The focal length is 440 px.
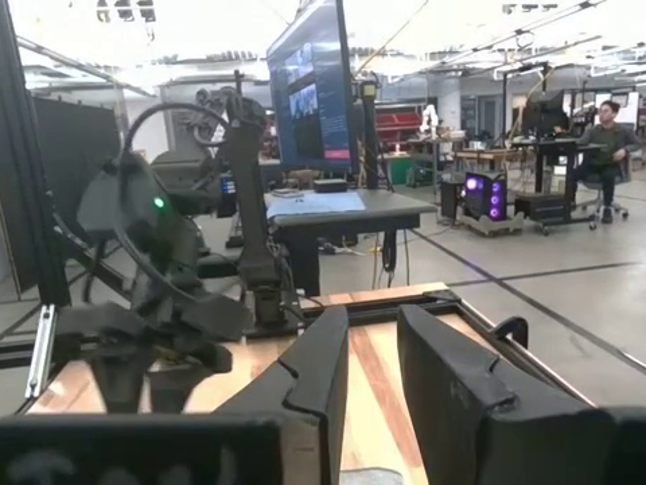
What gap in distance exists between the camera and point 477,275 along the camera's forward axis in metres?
3.571

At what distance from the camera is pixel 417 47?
535.5cm

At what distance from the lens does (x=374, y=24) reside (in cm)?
505.7

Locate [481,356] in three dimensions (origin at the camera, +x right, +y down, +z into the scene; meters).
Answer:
(0.027, 0.019, 0.074)

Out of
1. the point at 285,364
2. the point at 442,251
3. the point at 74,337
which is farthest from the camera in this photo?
the point at 442,251

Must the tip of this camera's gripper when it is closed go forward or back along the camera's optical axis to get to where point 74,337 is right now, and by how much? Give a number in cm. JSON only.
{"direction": "forward", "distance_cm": 21.3}

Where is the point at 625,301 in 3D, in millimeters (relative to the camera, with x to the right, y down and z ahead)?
(2051, 397, 2910)

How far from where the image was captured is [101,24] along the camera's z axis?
16.126 ft

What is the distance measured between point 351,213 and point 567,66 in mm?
5656

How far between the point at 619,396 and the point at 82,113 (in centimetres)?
488.2

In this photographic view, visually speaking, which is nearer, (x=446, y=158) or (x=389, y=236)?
(x=389, y=236)

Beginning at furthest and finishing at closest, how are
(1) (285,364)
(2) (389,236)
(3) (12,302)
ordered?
(3) (12,302) → (2) (389,236) → (1) (285,364)

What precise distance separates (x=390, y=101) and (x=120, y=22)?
3.285m

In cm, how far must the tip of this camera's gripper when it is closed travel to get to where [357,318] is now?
75.9

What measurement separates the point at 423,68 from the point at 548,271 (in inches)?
122.95

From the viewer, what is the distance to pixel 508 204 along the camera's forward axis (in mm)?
4694

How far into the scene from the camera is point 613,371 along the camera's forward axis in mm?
2164

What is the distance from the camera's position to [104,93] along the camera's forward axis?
206.19 inches

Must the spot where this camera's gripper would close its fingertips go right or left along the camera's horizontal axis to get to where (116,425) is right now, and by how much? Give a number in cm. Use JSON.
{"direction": "left", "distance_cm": 2.9}

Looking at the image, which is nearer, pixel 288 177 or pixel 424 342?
pixel 424 342

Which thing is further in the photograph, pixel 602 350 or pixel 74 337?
pixel 602 350

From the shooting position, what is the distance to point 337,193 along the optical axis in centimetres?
158.8

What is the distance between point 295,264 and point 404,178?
4.879 m

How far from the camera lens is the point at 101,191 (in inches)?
14.10

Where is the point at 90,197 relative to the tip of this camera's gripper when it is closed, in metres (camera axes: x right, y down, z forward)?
(-0.201, -0.056, 0.249)

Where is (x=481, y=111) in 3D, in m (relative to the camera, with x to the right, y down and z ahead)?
(2.009, -1.665, 5.516)

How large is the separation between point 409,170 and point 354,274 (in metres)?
2.685
